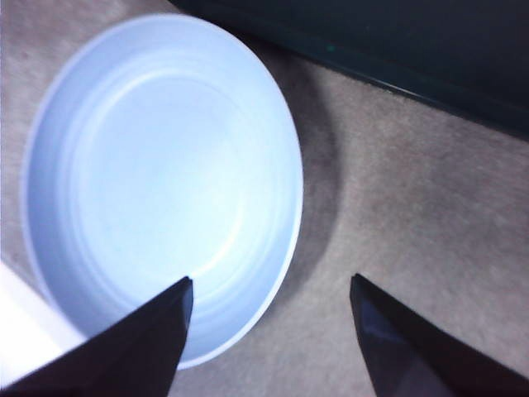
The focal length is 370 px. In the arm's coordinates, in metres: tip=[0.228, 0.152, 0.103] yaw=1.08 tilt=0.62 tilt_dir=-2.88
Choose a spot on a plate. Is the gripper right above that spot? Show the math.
Plate: at (162, 178)
Going straight down, the gripper lands at: (339, 264)
Error right in the image: about -0.115 m
Error up in the image: about 0.050 m
Image right, in the arm's axes = (cos(yaw), sin(yaw)) = (cos(1.08), sin(1.08)) = (0.471, 0.882)
Image up, in the arm's axes = (-sin(yaw), cos(yaw)) = (-0.882, 0.471)
Move = error right * image right + error up * image up = -0.115 * (0.471, 0.882) + 0.050 * (-0.882, 0.471) = (-0.098, -0.078) m
Target = tip + move = (0.228, 0.152) + (-0.098, -0.078) = (0.130, 0.074) m
Length of the move = sqrt((-0.098)^2 + (-0.078)^2) = 0.125 m
Lined up (within 0.02 m)? 0.125 >= 0.02, so no
